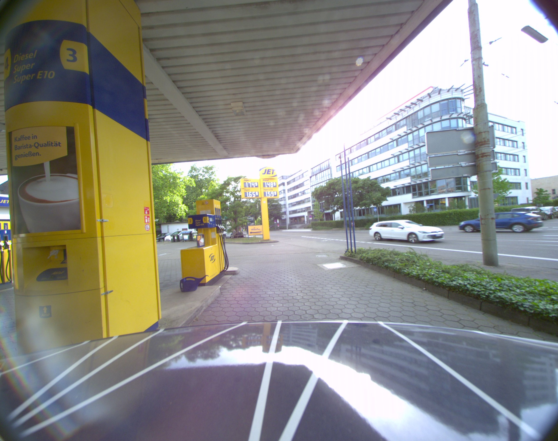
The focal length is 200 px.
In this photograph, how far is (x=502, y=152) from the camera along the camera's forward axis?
4123 centimetres

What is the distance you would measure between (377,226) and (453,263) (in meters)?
8.42

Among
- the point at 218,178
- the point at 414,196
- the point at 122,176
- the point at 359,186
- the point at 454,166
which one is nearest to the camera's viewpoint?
the point at 122,176

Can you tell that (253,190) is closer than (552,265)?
No

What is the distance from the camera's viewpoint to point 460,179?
6.25 m

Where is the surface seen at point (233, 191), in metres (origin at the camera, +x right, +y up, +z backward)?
(-6.32, 4.16, -26.48)

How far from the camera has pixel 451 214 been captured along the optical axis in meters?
24.1

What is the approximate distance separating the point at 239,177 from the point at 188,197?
4483cm

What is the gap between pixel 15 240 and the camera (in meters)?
1.74

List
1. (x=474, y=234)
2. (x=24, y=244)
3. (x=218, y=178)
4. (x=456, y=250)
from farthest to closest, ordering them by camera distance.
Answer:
(x=218, y=178)
(x=474, y=234)
(x=456, y=250)
(x=24, y=244)

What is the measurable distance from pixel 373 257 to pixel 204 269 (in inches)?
226

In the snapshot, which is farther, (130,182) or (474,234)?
(474,234)

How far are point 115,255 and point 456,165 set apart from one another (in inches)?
344

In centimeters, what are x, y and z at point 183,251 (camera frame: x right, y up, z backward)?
(-835, -244, -1687)

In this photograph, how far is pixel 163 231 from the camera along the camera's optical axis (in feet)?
116

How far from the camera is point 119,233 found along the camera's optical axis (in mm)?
2234

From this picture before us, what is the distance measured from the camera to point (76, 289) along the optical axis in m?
1.79

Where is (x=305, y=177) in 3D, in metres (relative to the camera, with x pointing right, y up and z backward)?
(8.99, 15.94, -69.54)

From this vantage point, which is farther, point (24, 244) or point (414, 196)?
point (414, 196)

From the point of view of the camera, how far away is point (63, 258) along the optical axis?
179 cm

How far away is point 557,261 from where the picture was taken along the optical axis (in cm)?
672

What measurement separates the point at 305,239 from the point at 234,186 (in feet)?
43.3

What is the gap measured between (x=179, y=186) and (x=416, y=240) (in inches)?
1642
